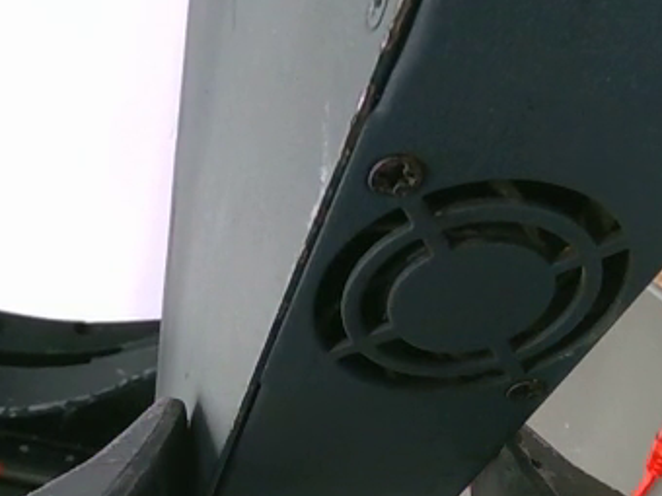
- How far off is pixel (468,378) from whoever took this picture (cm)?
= 10.1
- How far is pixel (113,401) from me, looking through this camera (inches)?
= 11.1
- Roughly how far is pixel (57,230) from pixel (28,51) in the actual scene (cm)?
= 20.7
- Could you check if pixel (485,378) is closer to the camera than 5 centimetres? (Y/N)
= N
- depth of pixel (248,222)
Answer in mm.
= 117
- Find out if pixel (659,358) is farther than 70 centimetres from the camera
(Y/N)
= N
